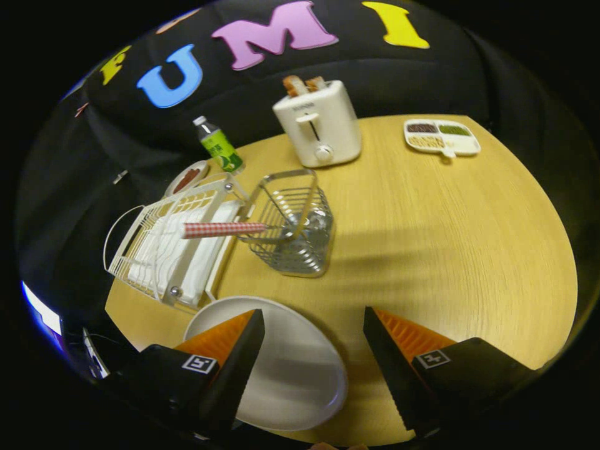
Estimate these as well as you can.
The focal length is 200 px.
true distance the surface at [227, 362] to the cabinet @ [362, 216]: No cabinet in view
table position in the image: [440, 237]
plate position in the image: [290, 369]
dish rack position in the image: [172, 244]
